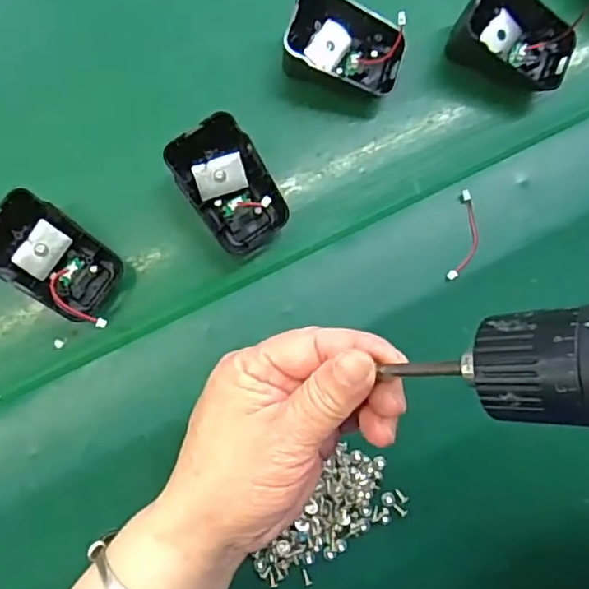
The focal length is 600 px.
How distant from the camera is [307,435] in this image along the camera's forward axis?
227mm

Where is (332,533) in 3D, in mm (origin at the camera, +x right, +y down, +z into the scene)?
(21, 130, 325)

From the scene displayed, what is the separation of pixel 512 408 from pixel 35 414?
0.26 m

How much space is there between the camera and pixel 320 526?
12.77 inches

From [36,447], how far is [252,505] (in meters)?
0.16

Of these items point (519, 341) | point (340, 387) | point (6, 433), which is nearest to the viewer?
point (519, 341)

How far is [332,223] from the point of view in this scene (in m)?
0.35

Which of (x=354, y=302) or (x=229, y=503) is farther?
(x=354, y=302)

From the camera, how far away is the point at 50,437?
32.2cm

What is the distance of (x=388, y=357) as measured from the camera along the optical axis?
0.23 metres

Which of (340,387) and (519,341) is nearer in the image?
(519,341)

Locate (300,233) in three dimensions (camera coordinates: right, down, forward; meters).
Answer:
(0.003, -0.036, 0.351)

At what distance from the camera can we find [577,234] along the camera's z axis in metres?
0.35

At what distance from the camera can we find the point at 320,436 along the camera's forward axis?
0.23 meters

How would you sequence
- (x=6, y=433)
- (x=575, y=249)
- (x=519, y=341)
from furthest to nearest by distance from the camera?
(x=575, y=249)
(x=6, y=433)
(x=519, y=341)

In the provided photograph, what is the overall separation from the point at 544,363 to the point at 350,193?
0.20 m

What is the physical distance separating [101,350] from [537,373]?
24.2cm

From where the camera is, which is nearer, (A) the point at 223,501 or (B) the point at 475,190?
(A) the point at 223,501

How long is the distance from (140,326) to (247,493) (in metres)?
0.15

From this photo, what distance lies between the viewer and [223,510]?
226mm

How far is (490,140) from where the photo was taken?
1.194ft

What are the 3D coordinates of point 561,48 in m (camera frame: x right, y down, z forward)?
(0.157, -0.145, 0.358)

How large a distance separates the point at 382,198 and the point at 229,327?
117 mm
